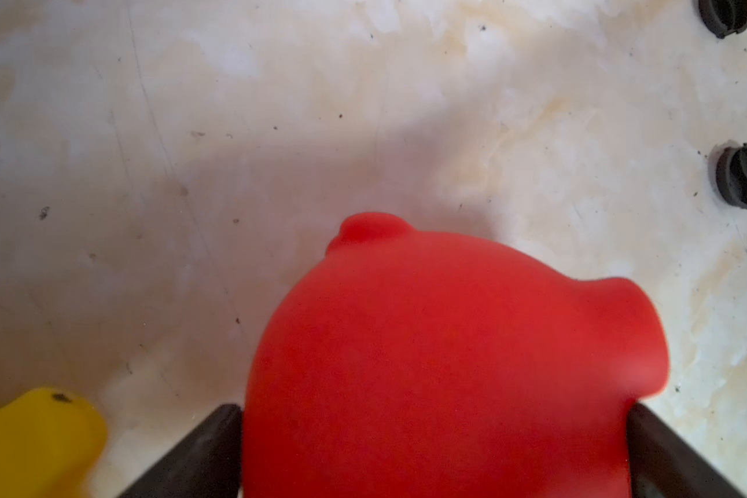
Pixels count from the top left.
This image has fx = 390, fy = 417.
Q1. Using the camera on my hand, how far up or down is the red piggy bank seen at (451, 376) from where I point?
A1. Up 2.7 cm

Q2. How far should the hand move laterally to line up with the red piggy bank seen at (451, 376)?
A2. Right 0.4 cm

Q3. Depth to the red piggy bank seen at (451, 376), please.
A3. 7.5 cm

